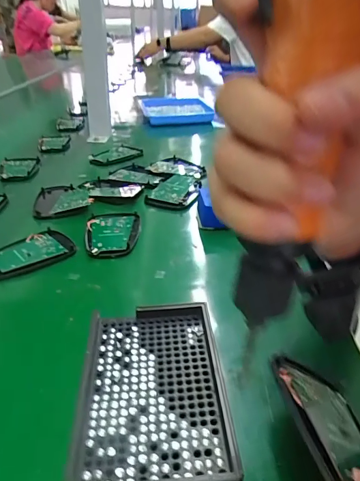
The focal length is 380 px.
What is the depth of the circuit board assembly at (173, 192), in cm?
54.1
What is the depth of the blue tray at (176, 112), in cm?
96.2
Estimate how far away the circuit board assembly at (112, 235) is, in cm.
44.8
